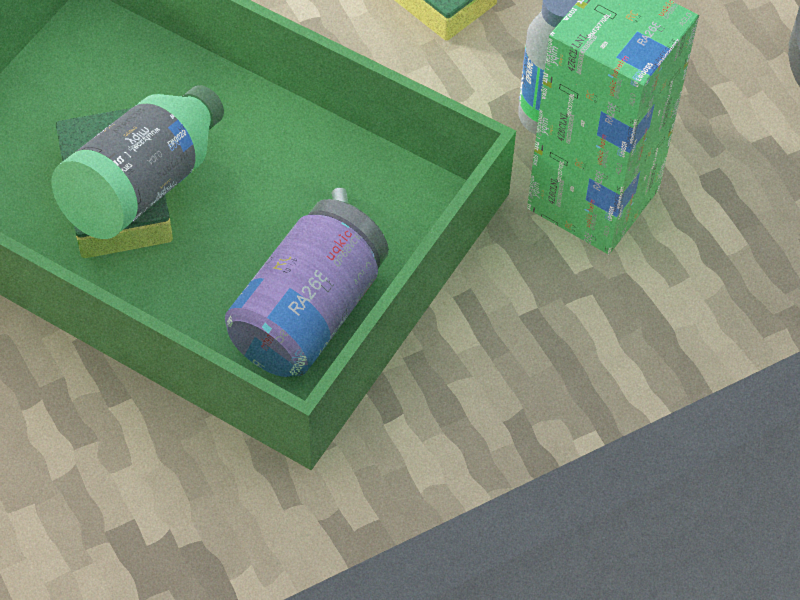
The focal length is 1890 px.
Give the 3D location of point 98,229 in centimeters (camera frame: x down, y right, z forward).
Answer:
(-4.7, -19.9, 124.7)

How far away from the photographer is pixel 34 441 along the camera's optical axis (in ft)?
4.066

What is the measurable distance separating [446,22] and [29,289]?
374 millimetres

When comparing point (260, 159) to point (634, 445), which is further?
point (260, 159)

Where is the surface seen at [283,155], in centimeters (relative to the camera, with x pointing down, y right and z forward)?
(-10.4, -8.4, 136.2)

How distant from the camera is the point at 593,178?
126.7 cm

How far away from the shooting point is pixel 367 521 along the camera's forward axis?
3.979 feet

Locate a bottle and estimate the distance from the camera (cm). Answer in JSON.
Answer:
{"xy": [135, 161], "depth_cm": 123.4}

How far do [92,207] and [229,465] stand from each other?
19.1cm

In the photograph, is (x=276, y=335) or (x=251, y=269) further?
(x=251, y=269)

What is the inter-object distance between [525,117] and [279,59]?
7.22 inches

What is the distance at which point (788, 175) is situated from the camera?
136.4 cm

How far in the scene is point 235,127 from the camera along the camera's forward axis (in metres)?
1.374

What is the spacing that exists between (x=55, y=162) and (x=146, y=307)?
0.142 m

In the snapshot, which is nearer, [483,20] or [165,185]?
[165,185]

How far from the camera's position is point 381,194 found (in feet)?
4.413

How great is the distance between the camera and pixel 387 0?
144.5cm

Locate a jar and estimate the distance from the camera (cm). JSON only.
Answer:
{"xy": [307, 288], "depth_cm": 122.7}

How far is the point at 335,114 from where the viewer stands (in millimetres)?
1382
